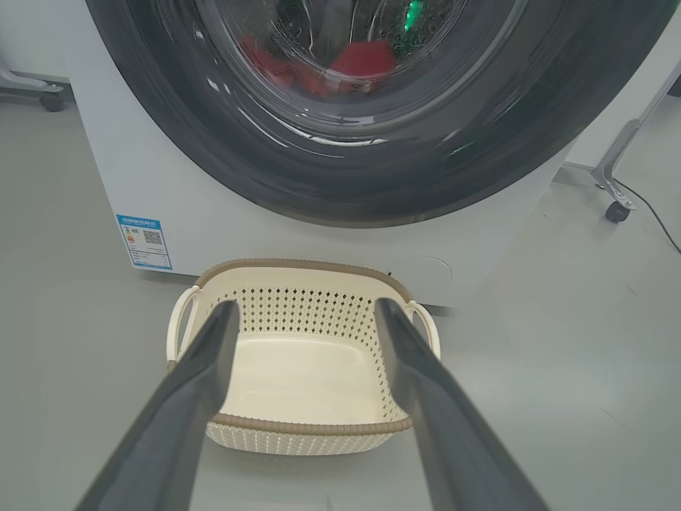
1. Which has the larger depth value, the blue sticker at pixel (145, 241) or the washing machine door at pixel (345, 191)?
My answer is the blue sticker.
2. How far is the surface at (553, 338) from the washing machine door at pixel (345, 191)?
About 50cm.
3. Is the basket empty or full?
Empty
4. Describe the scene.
A white front-loading washing machine with a big dark round door stands on a grey floor, with something red visible through the glass. A cream basket with a brown rim sits on the floor in front of it, between two grey gripper fingers. Parts of wheeled stands show on both sides.
